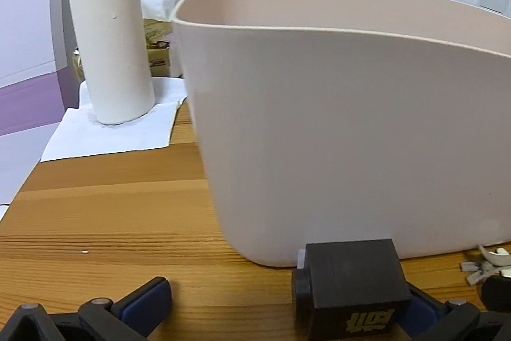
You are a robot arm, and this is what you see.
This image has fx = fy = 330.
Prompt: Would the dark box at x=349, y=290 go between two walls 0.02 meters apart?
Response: No

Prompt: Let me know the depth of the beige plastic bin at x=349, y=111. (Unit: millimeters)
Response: Approximately 94 millimeters.

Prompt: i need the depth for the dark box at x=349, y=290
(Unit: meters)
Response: 0.120 meters from the camera.

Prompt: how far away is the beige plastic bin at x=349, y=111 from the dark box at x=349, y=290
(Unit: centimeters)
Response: About 6.6 centimeters apart.

